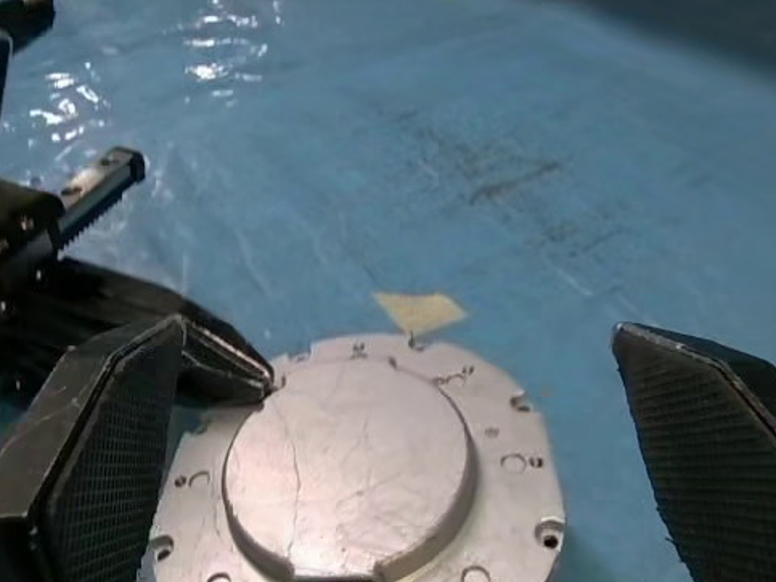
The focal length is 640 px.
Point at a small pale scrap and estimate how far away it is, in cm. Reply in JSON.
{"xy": [420, 315], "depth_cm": 23.4}
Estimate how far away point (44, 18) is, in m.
0.18
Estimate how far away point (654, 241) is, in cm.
25.4
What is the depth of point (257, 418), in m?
0.15
